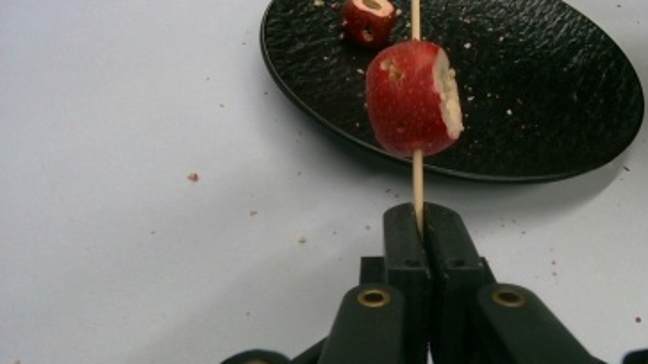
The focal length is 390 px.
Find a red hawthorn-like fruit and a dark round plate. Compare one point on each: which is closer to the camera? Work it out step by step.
Red hawthorn-like fruit: pixel (411, 86), depth ≈ 8.3 cm
Dark round plate: pixel (550, 86), depth ≈ 21.9 cm
Compare the depths: 8.3 < 21.9
Closer to the camera: red hawthorn-like fruit
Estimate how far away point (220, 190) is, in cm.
16.2
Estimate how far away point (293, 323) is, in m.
0.13
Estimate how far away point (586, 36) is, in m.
0.24
